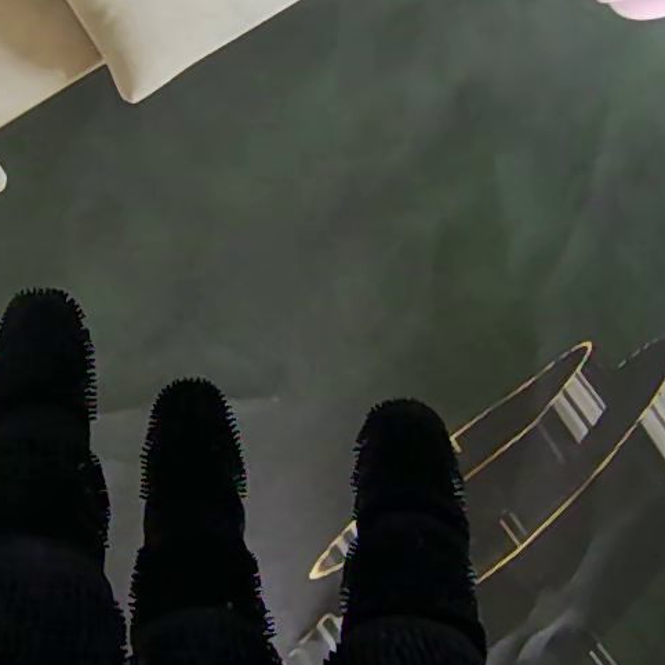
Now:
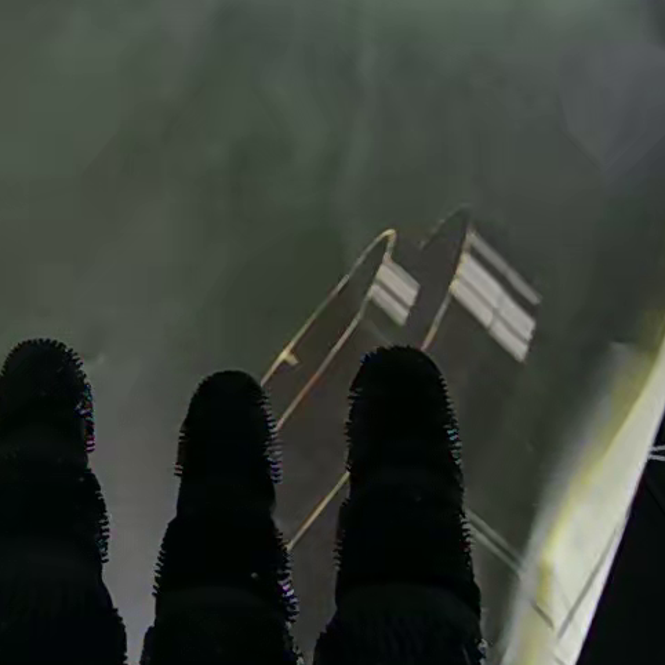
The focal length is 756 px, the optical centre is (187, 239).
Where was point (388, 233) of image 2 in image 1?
[586, 345]
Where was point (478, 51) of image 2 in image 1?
out of view
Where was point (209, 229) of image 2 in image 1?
[403, 299]
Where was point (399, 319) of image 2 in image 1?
[577, 435]
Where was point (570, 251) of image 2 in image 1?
out of view
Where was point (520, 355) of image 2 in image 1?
out of view
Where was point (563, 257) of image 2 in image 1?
out of view
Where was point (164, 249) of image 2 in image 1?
[357, 309]
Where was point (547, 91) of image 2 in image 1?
out of view
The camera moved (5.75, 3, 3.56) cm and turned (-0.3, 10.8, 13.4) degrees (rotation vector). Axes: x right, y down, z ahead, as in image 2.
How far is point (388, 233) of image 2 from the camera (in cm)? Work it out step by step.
Same point in image 1: (586, 345)
Lens distortion: small
Without the rotation = (586, 345) rotated by (0.3, -10.8, -13.4) degrees = (431, 261)
Parallax in x = 431 - 388 = 43 px
Pixels from centre = 431 - 187 = 244 px
Depth = (focal length * move right - pixels from centre * move ahead) / parallax = (756 * 5.75 - 244 * 3.56) / 43 = (4347 - 868.64) / 43 = 3478.36 / 43 = 80.9 cm
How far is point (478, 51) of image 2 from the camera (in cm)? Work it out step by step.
Same point in image 1: out of view, so can't triangulate
Depth by eye: about 90.5 cm
